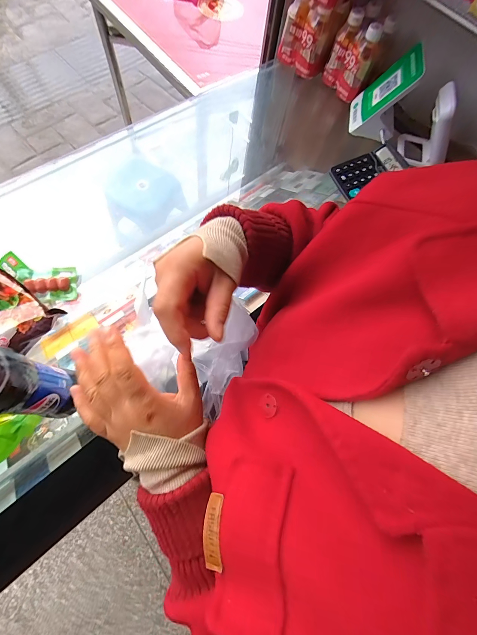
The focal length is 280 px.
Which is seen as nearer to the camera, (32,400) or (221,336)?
(221,336)

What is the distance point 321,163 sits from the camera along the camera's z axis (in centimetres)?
96.1

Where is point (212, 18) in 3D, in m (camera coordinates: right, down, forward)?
(-0.097, -1.135, 1.057)

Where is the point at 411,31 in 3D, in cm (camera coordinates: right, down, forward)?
(38.5, -63.6, 62.0)

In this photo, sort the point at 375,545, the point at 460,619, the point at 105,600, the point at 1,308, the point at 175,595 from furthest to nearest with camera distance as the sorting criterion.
1. the point at 105,600
2. the point at 1,308
3. the point at 175,595
4. the point at 375,545
5. the point at 460,619

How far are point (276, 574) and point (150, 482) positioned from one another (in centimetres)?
13.1

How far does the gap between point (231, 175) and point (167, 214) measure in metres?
0.375

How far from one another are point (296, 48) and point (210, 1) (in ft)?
2.214

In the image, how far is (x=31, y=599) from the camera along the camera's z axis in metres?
1.014

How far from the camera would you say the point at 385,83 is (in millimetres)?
634

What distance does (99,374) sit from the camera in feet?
0.792

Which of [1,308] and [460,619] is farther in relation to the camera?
[1,308]

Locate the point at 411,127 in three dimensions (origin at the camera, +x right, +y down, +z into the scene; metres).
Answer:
(0.445, -0.490, 0.718)

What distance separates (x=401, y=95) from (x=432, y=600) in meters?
0.801

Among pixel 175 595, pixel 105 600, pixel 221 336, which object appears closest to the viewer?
pixel 221 336

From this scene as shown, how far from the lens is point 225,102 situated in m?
1.055

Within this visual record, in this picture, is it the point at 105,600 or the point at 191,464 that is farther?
the point at 105,600

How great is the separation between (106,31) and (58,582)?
216.5 cm

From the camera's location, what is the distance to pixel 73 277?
1.519 ft

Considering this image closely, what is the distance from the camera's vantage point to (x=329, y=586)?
14.6 cm

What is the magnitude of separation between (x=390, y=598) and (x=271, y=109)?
1005 millimetres

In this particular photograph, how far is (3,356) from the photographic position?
0.823 ft

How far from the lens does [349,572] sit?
0.475 ft
